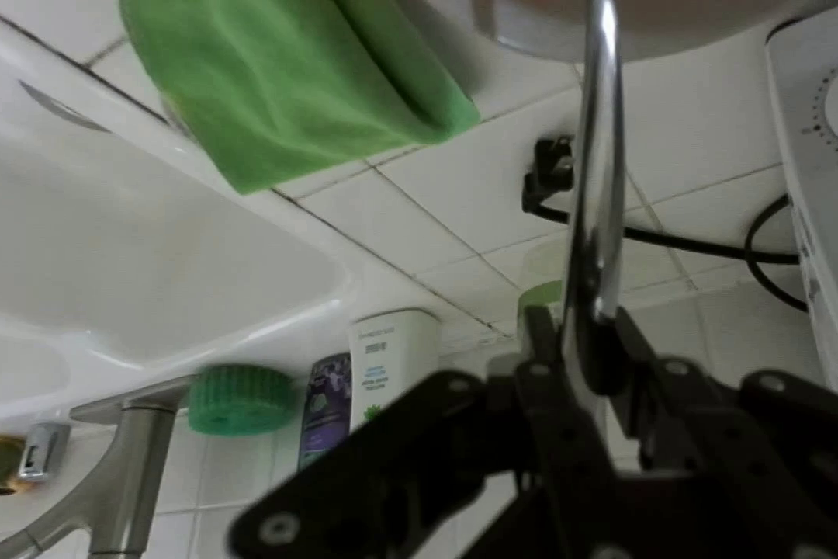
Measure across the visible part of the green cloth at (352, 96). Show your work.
Real span ≈ 12.4 cm
Edges: (164, 96), (466, 96)
Span in pixels = 466 - 164 = 302 px
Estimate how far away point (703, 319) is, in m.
0.435
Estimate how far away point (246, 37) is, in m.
0.195
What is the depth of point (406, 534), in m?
0.099
